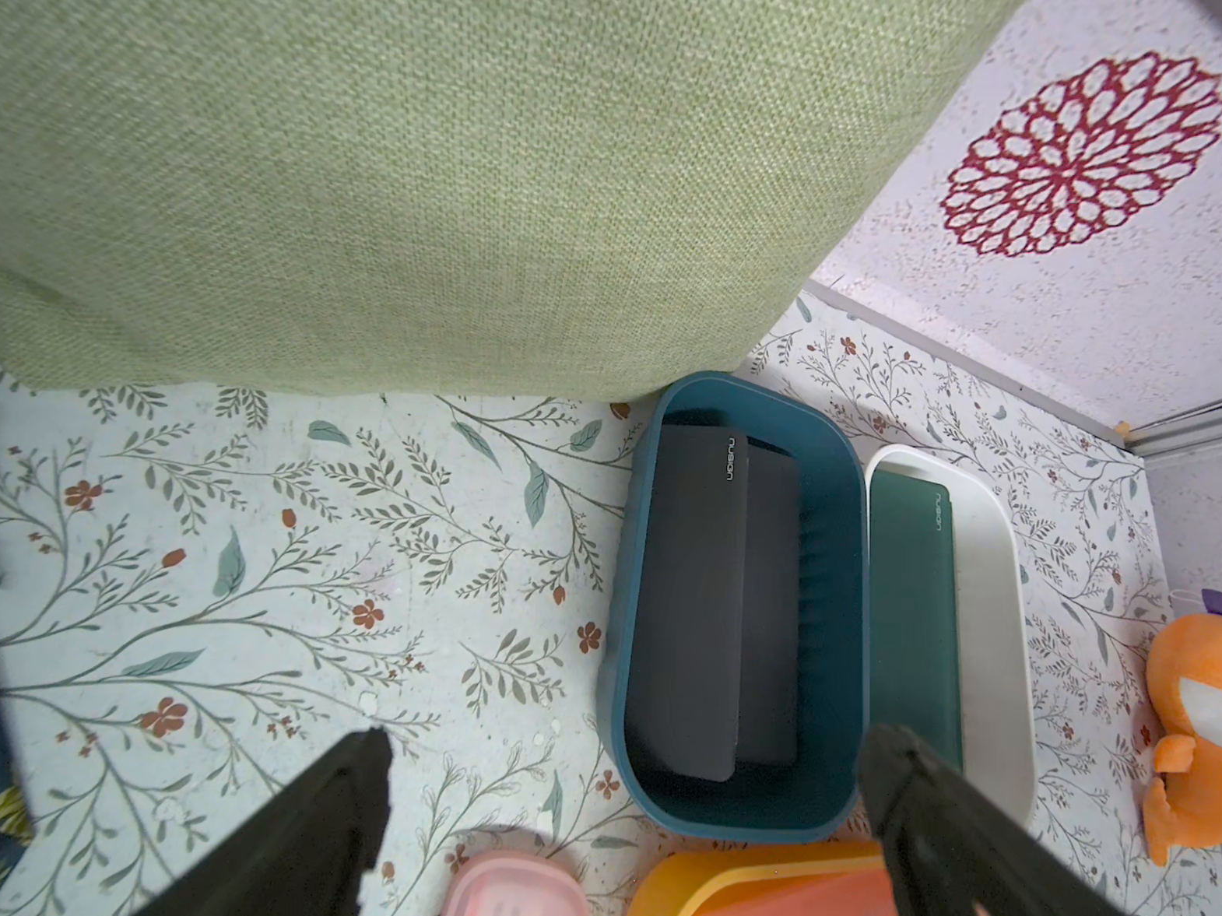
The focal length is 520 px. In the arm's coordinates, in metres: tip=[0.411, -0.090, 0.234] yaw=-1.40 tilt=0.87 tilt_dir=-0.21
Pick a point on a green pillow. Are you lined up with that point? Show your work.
Green pillow: at (316, 196)
Spot straight below the gripper: (478, 683)
Gap right in the image: about -0.080 m
Gap up in the image: about 0.132 m
Image right, in the arm's axes = (cos(yaw), sin(yaw)) = (cos(-1.40), sin(-1.40)) = (0.170, -0.985)
Image up, in the arm's axes = (-sin(yaw), cos(yaw)) = (0.985, 0.170)
Move = gap right * image right + gap up * image up = -0.080 * (0.170, -0.985) + 0.132 * (0.985, 0.170) = (0.116, 0.101) m
Target = tip + move = (0.411, -0.090) + (0.116, 0.101) = (0.527, 0.011) m
Distance to move = sqrt(0.116^2 + 0.101^2) = 0.154 m
Lined up (within 0.02 m)? 0.154 >= 0.02, so no
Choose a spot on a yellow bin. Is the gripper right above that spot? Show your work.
Yellow bin: at (695, 883)
Spot straight below the gripper: (478, 683)
Gap right in the image: about 0.107 m
Gap up in the image: about -0.087 m
Image right, in the arm's axes = (cos(yaw), sin(yaw)) = (cos(-1.40), sin(-1.40)) = (0.170, -0.985)
Image up, in the arm's axes = (-sin(yaw), cos(yaw)) = (0.985, 0.170)
Move = gap right * image right + gap up * image up = 0.107 * (0.170, -0.985) + (-0.087) * (0.985, 0.170) = (-0.068, -0.120) m
Target = tip + move = (0.411, -0.090) + (-0.068, -0.120) = (0.343, -0.210) m
Distance to move = sqrt((-0.068)^2 + (-0.120)^2) = 0.138 m
Lined up (within 0.02 m)? 0.138 >= 0.02, so no
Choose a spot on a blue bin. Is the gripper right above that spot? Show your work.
Blue bin: at (773, 805)
Spot straight below the gripper: (478, 683)
Gap right in the image: about 0.166 m
Gap up in the image: about -0.064 m
Image right, in the arm's axes = (cos(yaw), sin(yaw)) = (cos(-1.40), sin(-1.40)) = (0.170, -0.985)
Image up, in the arm's axes = (-sin(yaw), cos(yaw)) = (0.985, 0.170)
Move = gap right * image right + gap up * image up = 0.166 * (0.170, -0.985) + (-0.064) * (0.985, 0.170) = (-0.035, -0.174) m
Target = tip + move = (0.411, -0.090) + (-0.035, -0.174) = (0.376, -0.264) m
Distance to move = sqrt((-0.035)^2 + (-0.174)^2) = 0.177 m
Lined up (within 0.02 m)? 0.177 >= 0.02, so no
